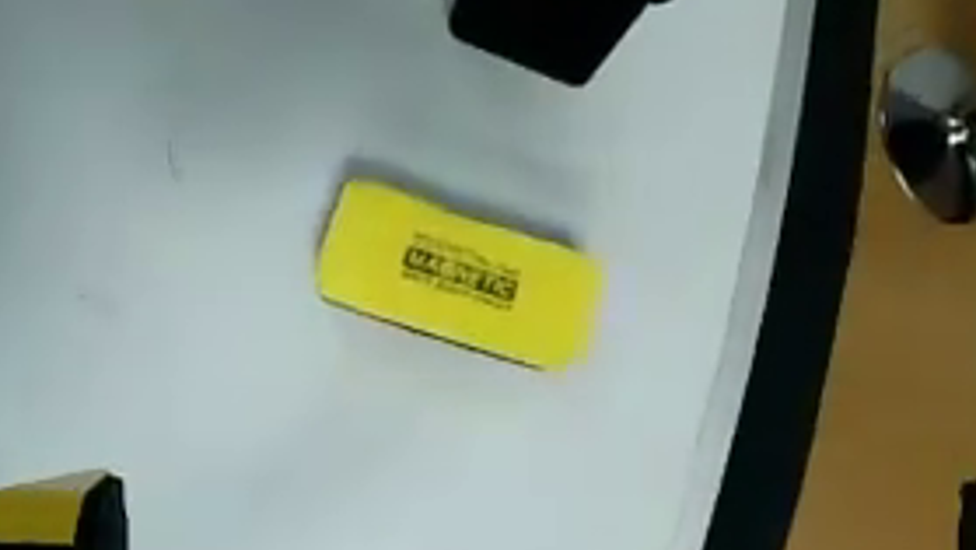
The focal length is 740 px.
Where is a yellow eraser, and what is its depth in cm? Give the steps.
Pixel: (404, 260)
Endpoints: (326, 232), (591, 321)
Size in the image = √((591 − 326)² + (321 − 232)²) = 280 px
Actual size ≈ 11.0 cm
Depth = focal length × actual size ÷ size in the image = 740 × 11.0 ÷ 280 = 29.1 cm
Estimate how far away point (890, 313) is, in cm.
126.6
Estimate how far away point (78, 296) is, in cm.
26.8
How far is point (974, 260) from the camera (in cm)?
134.6
